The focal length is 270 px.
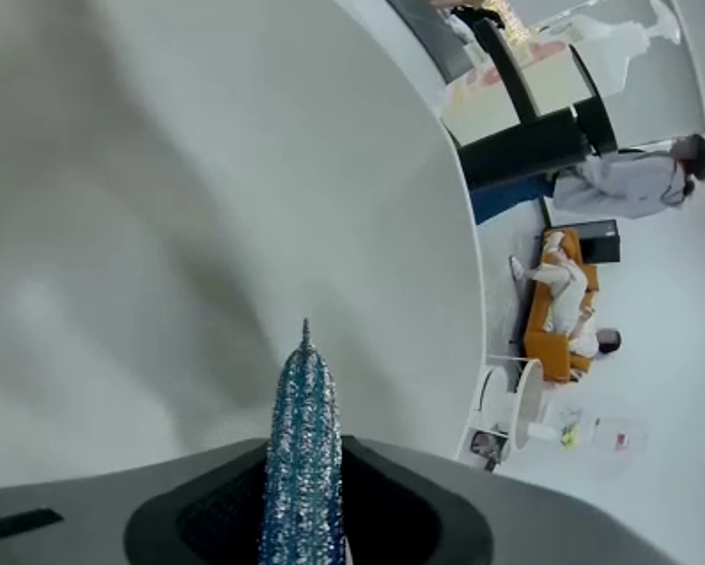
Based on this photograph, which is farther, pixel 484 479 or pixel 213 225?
pixel 213 225

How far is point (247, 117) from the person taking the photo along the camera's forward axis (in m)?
0.126

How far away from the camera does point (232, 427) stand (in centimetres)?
13.0

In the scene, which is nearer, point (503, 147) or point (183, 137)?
point (183, 137)

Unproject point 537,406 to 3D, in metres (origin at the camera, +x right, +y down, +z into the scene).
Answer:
(1.368, 0.860, 1.668)

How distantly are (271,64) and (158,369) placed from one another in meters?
0.165

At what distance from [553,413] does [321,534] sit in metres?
2.344

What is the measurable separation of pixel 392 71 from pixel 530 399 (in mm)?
2074

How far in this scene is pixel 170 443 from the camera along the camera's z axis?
0.353 feet

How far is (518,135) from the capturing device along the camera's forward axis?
21.5 cm

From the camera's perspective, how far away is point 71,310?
8.8 cm

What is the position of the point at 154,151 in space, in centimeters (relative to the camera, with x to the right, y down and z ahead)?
(-10.4, -7.4, 11.5)

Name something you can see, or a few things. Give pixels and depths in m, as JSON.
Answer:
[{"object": "glittery blue scrubber", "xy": [298, 434], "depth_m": 0.080}]

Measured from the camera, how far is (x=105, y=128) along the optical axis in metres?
0.094

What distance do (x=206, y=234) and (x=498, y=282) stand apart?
8.235ft

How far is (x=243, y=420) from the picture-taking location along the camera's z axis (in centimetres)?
13.4

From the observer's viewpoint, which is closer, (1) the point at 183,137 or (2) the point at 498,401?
(1) the point at 183,137

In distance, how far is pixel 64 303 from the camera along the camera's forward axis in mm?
86
